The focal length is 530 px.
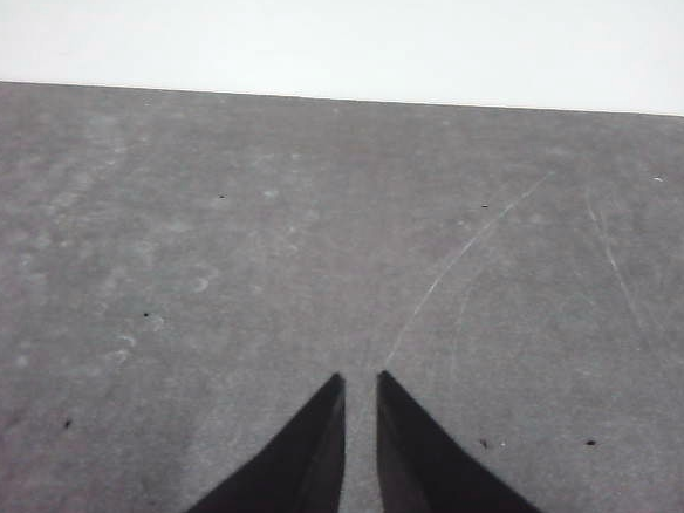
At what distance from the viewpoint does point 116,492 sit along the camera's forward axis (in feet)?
0.733

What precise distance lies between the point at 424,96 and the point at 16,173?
0.457 meters

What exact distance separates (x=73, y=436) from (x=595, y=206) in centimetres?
43.2

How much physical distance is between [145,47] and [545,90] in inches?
19.44

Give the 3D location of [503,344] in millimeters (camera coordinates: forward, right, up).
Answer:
(308, 95, -52)

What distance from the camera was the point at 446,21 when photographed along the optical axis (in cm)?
62.1

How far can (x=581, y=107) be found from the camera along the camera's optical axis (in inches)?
26.62

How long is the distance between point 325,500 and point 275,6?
2.063 ft

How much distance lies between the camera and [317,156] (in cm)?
53.4

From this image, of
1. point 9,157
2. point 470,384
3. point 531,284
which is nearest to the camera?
point 470,384

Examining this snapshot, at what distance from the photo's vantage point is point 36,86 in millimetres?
675

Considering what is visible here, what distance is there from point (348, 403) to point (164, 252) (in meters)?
0.185

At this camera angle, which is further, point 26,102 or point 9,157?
point 26,102

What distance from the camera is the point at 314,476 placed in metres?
0.082

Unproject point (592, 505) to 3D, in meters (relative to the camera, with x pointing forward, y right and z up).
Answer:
(0.225, 0.108, -0.108)

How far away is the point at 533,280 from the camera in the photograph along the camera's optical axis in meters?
0.366

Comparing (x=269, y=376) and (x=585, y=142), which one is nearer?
(x=269, y=376)

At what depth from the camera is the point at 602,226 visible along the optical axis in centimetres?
43.5

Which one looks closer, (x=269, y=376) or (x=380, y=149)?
(x=269, y=376)

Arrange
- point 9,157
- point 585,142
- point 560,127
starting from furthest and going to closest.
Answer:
point 560,127 → point 585,142 → point 9,157

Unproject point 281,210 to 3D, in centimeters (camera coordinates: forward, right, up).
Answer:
(43.5, -4.9, 3.8)

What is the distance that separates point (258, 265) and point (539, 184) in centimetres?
29.0

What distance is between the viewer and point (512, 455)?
24.5cm
